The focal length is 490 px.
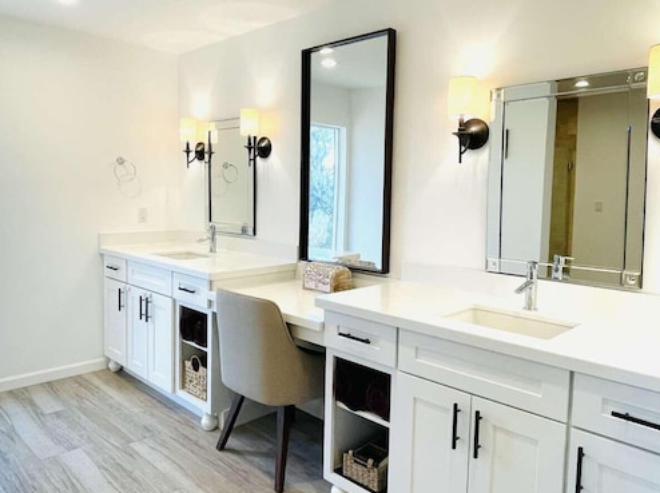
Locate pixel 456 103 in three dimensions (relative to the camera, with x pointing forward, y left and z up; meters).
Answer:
(2.19, -0.55, 0.63)

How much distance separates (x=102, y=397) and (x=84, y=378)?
0.40 m

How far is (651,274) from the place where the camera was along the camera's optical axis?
6.16 feet

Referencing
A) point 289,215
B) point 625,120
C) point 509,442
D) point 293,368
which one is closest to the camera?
point 509,442

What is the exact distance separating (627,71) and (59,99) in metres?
3.28

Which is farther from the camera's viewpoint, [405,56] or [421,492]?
[405,56]

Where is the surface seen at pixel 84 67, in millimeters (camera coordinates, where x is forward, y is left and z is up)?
(3342, 1745, 1273)

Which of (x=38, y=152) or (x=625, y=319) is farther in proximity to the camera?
(x=38, y=152)

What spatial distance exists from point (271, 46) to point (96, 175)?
5.21 ft

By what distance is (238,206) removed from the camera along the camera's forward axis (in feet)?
11.3

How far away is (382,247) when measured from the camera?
2.61m

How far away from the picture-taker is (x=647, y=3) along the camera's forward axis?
1.82 meters

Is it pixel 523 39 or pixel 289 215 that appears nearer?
pixel 523 39

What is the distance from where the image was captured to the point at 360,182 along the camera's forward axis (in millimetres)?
2675

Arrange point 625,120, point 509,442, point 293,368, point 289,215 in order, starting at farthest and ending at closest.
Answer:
point 289,215 → point 293,368 → point 625,120 → point 509,442

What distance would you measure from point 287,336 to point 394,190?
3.08 feet

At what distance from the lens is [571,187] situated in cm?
204

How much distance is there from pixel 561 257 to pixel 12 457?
2.73 metres

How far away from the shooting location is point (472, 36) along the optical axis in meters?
2.25

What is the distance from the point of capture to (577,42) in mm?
1983

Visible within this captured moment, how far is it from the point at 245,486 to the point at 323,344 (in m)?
0.79

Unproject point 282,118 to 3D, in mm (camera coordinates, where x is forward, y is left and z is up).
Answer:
(3093, 305, 817)

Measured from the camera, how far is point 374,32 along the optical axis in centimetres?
253
